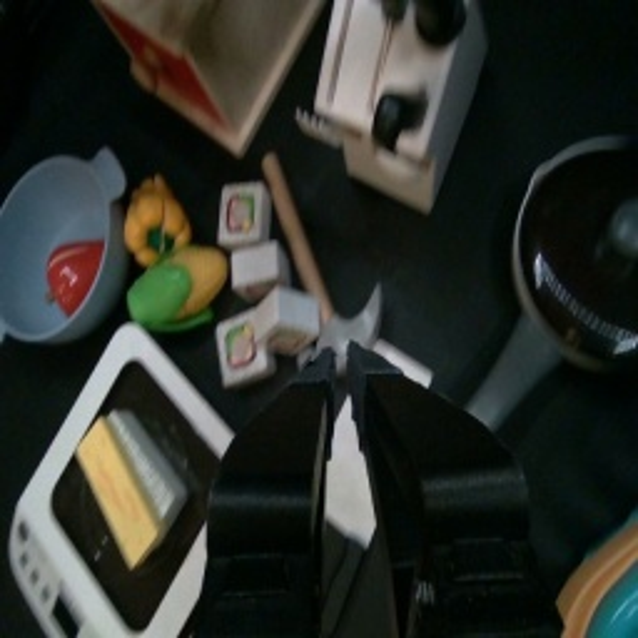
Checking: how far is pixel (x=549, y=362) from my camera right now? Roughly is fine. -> I'd say 28 cm.
